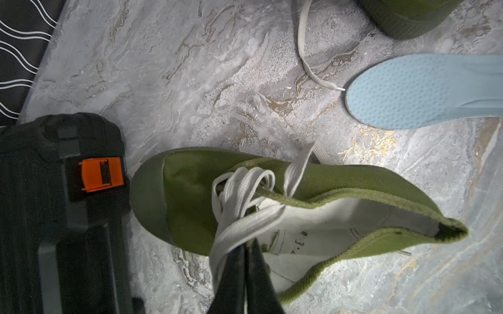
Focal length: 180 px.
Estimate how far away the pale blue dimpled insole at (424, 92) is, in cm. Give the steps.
Physical span: about 8.0 cm
Edge pixels: (423, 54), (425, 125)
Span in pixels = sqrt((425 - 423)^2 + (125 - 54)^2) = 71 px
Depth = focal length * physical span / span in pixels = 180 * 8.0 / 71 = 20.3 cm
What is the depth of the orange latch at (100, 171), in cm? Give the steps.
Physical span: about 3.5 cm
Edge pixels: (99, 158), (103, 189)
Span in pixels = sqrt((103 - 99)^2 + (189 - 158)^2) = 31 px
Depth = focal length * physical span / span in pixels = 180 * 3.5 / 31 = 20.3 cm
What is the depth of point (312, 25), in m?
0.231
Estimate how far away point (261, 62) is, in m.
0.238
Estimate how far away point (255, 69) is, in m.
0.239
